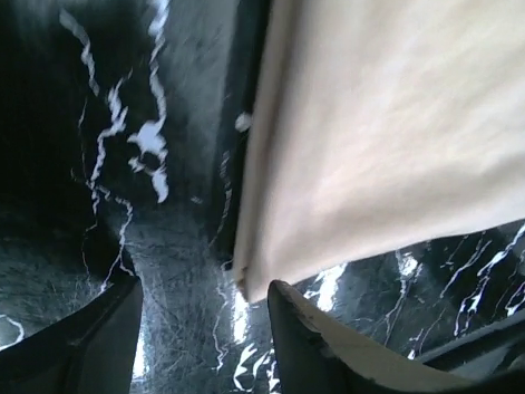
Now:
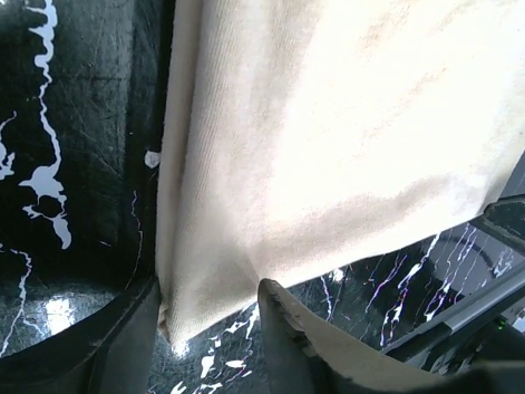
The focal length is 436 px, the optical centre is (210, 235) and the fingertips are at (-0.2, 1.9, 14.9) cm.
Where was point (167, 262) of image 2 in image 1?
[251, 222]
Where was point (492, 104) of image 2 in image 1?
out of view
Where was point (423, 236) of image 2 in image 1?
[511, 218]
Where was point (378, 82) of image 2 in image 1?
[472, 53]
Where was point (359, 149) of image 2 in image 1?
[448, 119]
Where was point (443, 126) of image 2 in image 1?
out of view
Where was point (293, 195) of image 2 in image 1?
[376, 165]
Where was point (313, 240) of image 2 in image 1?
[393, 211]
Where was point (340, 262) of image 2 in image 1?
[419, 239]
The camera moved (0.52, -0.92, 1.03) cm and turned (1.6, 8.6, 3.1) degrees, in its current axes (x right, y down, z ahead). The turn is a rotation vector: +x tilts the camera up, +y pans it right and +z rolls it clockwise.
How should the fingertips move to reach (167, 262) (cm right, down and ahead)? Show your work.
In image 1: (251, 222)
Lens distortion: small
Corrected for the turn = (251, 222) rotated by (-1.6, -8.6, -3.1) degrees = (185, 234)
Shift in y = 234 − 262 = -28 px
Pixels from centre = 234 − 235 = -1 px
Depth = (focal length × move down − pixels from centre × move ahead) ÷ shift = (436 × (-0.92) − (-1) × 1.03) ÷ (-28) = (-401.12 − (-1.03)) ÷ (-28) = -400.09 ÷ (-28) = 14.3 cm
Right of the camera = (x − centre x) × depth ÷ focal length = (167 − 210) × 14.3 ÷ 436 = -1.4 cm
Down from the camera = (y − centre y) × depth ÷ focal length = (262 − 235) × 14.3 ÷ 436 = 0.9 cm
From the fingertips = (right, down, depth) − fingertips = (-1.4, 0.9, 14.3) − (-0.2, 1.9, 14.9) = (-1.2, -1.0, -0.6) cm
Would closing now pinch that exact spot? maybe
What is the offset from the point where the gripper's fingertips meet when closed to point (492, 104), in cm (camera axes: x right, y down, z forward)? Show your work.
In image 1: out of view, so can't triangulate
Depth by eye ≈ 20.1 cm
Right of the camera ≈ 13.2 cm
Down from the camera ≈ -6.1 cm
From the fingertips = (right, down, depth) − fingertips = (13.2, -6.1, 20.1) − (-0.2, 1.9, 14.9) = (13.4, -8.0, 5.2) cm
Would closing now pinch that exact spot? no
